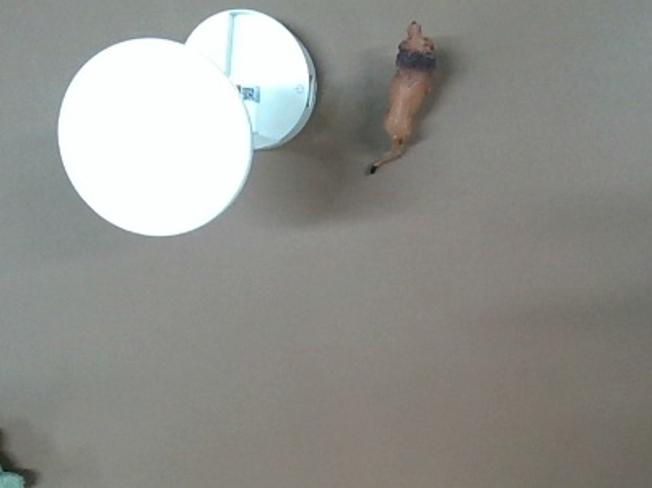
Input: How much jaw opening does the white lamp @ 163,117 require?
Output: Approx. 0.11 meters.
